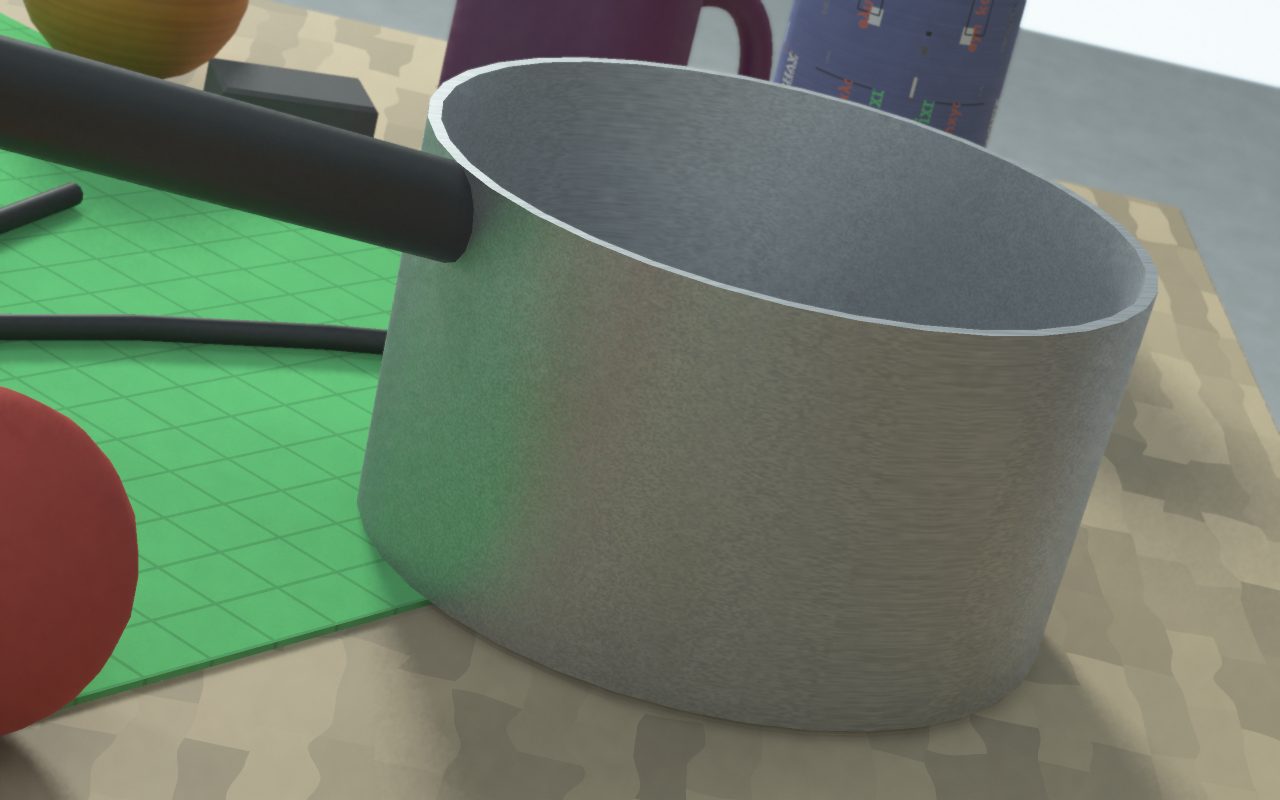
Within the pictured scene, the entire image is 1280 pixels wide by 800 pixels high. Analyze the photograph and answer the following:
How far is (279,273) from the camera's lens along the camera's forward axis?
890mm

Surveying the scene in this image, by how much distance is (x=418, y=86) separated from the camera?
109.0 cm

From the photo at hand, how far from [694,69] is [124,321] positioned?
0.155 m

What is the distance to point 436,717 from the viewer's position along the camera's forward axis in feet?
2.208

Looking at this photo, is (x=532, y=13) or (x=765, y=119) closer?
(x=765, y=119)

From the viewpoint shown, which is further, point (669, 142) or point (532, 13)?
point (532, 13)

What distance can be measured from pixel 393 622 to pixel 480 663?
0.075ft

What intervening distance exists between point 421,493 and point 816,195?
0.159 meters

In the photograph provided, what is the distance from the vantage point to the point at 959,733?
2.371 ft

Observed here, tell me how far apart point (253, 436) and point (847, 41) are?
1.086ft

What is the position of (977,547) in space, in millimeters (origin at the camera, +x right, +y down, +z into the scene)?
(72, 32, 701)

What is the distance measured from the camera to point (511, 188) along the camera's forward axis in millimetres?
798

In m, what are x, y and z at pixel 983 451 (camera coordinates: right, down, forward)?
(0.072, 0.011, 0.688)

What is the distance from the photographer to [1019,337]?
0.679 metres

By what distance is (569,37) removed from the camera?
892 millimetres

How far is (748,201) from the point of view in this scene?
82.8 centimetres

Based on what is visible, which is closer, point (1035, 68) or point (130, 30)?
point (130, 30)
